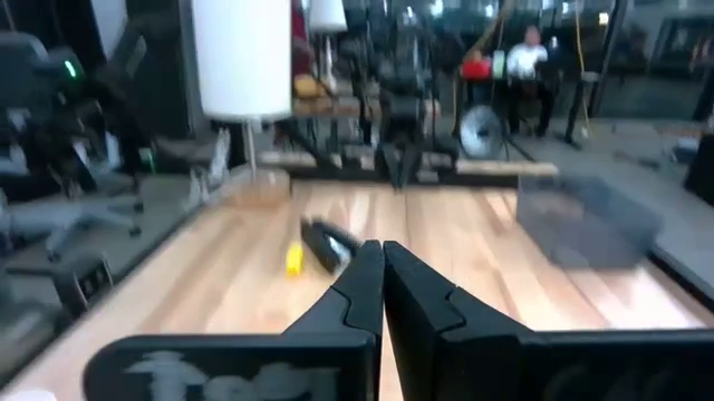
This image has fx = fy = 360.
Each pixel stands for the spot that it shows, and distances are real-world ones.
Based on this photo, what's the distance between the spot at (170,123) and the spot at (544,18)? 3.87 m.
Based on this photo, what's the distance between the spot at (649,69) and the spot at (548,160)? 1.66 m.
Based on this photo, what's the distance between the spot at (434,277) and the spot at (549,247)? 0.52 m.
Distance of the spot at (434,277) from the lens? 0.08 m.
